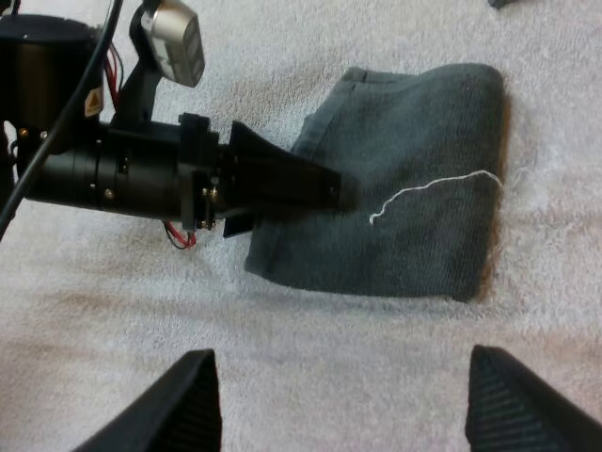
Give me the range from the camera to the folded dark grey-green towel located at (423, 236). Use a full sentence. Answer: The folded dark grey-green towel located at (423, 236) lies at roughly 34.0 centimeters from the camera.
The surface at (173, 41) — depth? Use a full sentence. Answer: The camera is separated from the surface at (173, 41) by 32.0 centimeters.
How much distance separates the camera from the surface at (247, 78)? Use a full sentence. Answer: The depth at the surface at (247, 78) is 47.9 centimeters.
